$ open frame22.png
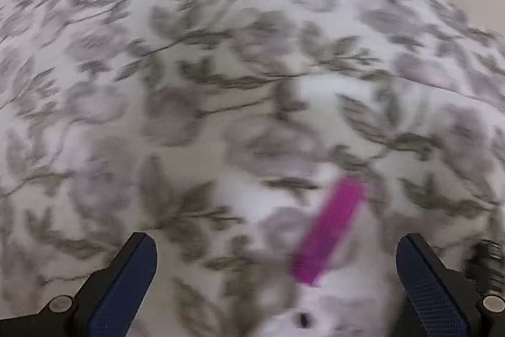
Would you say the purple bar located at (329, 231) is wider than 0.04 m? No
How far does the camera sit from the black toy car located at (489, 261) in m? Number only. 0.186
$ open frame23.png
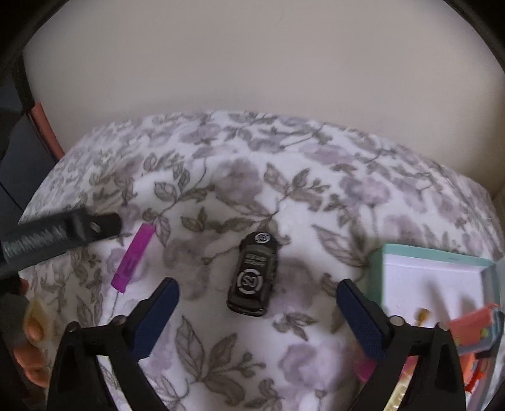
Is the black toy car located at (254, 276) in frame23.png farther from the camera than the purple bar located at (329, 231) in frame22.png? No
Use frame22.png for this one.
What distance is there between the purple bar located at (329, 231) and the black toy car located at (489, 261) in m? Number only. 0.122
